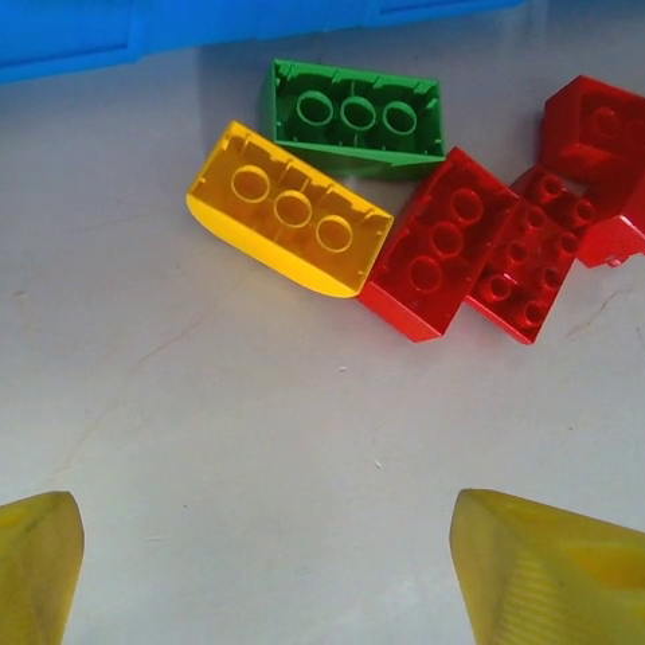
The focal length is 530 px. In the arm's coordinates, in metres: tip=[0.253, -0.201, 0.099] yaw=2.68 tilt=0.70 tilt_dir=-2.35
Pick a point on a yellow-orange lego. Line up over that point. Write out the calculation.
Yellow-orange lego: pixel (270, 204)
Going straight down, the gripper lands at: (202, 480)
Error right in the image ~ 0.019 m
Error up in the image ~ 0.089 m
Image right, in the arm's axes = (cos(yaw), sin(yaw)) = (cos(2.68), sin(2.68)) = (-0.895, 0.445)
Image up, in the arm's axes = (-sin(yaw), cos(yaw)) = (-0.445, -0.895)
Move = error right * image right + error up * image up = 0.019 * (-0.895, 0.445) + 0.089 * (-0.445, -0.895) = (-0.057, -0.071) m
Goal = tip + move = (0.253, -0.201) + (-0.057, -0.071) = (0.196, -0.272) m
Length of the move = sqrt((-0.057)**2 + (-0.071)**2) = 0.091 m
Lined up before moving (within 0.02 m)? 0.091 >= 0.02, so no
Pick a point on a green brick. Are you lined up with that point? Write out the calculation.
Green brick: pixel (362, 124)
Going straight down, the gripper lands at: (202, 480)
Error right in the image ~ 0.053 m
Error up in the image ~ 0.124 m
Image right, in the arm's axes = (cos(yaw), sin(yaw)) = (cos(2.68), sin(2.68)) = (-0.895, 0.445)
Image up, in the arm's axes = (-sin(yaw), cos(yaw)) = (-0.445, -0.895)
Move = error right * image right + error up * image up = 0.053 * (-0.895, 0.445) + 0.124 * (-0.445, -0.895) = (-0.103, -0.087) m
Goal = tip + move = (0.253, -0.201) + (-0.103, -0.087) = (0.150, -0.288) m
Length of the move = sqrt((-0.103)**2 + (-0.087)**2) = 0.135 m
Lined up (within 0.02 m)? 0.135 >= 0.02, so no
